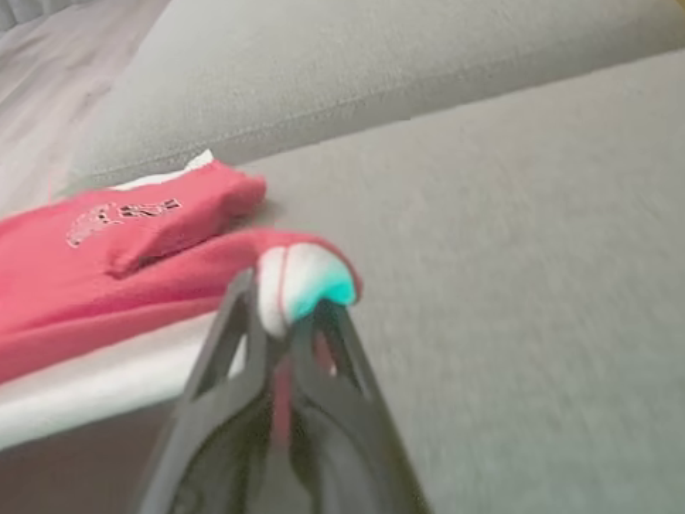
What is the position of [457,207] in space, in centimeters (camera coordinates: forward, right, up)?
(29.5, 4.7, 2.1)

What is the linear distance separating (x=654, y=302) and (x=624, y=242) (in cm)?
3.2

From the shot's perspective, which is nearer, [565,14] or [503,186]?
[503,186]

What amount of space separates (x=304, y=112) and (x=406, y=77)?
0.084 m

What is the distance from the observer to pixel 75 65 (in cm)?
239.9

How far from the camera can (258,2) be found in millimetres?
752

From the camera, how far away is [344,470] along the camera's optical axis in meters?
0.070

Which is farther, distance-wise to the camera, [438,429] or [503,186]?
[503,186]

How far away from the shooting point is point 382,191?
12.86 inches

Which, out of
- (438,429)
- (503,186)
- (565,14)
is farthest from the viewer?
(565,14)

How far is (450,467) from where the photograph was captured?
19.3cm

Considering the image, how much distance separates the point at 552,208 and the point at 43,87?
236.5 centimetres

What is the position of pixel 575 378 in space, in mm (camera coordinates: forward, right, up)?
(208, 66, -35)

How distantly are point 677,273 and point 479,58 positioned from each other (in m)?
0.346

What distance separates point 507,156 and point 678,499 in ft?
0.601

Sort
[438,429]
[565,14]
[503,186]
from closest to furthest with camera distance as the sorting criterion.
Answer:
[438,429]
[503,186]
[565,14]

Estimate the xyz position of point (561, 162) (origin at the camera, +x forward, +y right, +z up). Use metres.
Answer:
(0.307, 0.093, 0.041)

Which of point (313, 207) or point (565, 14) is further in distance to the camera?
point (565, 14)

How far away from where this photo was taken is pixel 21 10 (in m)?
3.569

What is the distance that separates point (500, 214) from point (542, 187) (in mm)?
24

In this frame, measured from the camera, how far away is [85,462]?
22.5 centimetres

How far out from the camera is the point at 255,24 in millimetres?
679

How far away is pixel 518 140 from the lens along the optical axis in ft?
1.097
